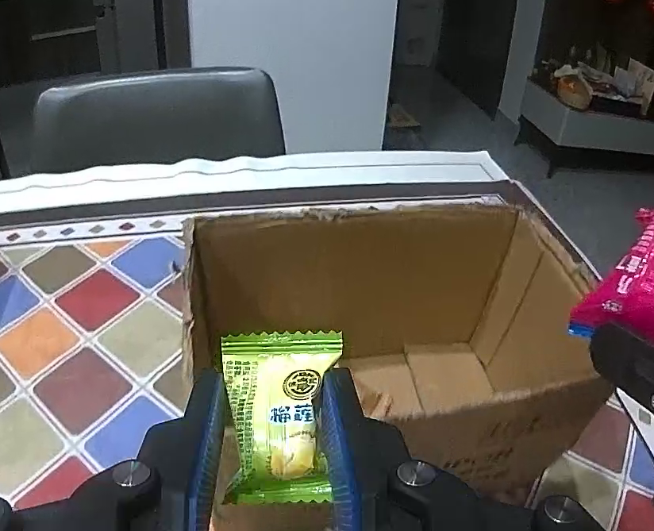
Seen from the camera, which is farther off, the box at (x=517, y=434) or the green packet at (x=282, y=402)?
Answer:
The box.
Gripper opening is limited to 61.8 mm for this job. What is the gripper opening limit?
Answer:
61.8 mm
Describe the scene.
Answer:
A gripper holds a small green packet in front of an open cardboard box on a table with a colourful tile pattern. A pink package is partly visible at the right edge. Behind the table are a dark chair and a dim room with a cluttered cabinet.
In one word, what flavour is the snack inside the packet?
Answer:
Can't tell
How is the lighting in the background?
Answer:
Dimmer than the foreground
